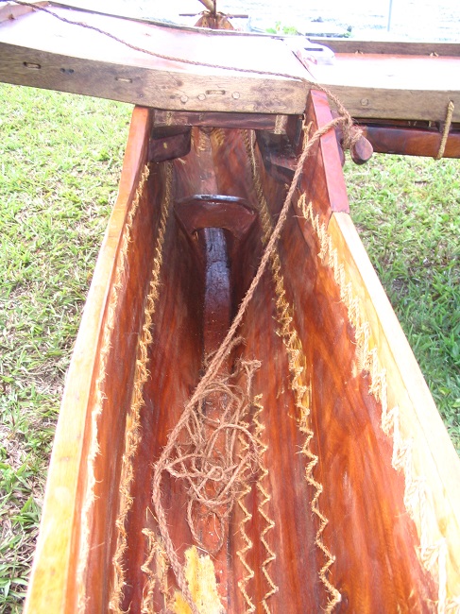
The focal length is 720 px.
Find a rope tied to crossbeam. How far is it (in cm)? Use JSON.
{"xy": [446, 129], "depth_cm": 182.2}
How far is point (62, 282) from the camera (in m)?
2.408
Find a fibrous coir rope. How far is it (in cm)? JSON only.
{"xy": [220, 358], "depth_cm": 177.6}
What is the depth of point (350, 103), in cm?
175.6
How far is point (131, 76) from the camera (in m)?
1.723
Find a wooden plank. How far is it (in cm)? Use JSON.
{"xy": [221, 120], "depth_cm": 190.0}
